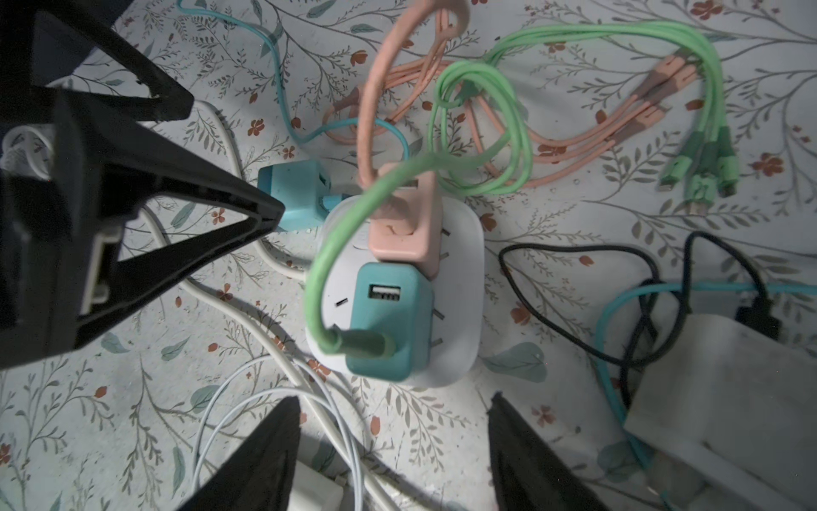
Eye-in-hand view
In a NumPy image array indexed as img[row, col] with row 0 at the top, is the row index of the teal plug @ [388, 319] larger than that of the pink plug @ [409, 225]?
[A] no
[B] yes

B

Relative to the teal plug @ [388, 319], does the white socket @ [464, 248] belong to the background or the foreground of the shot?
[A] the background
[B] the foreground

A

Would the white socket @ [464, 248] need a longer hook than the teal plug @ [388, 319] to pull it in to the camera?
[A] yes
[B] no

A

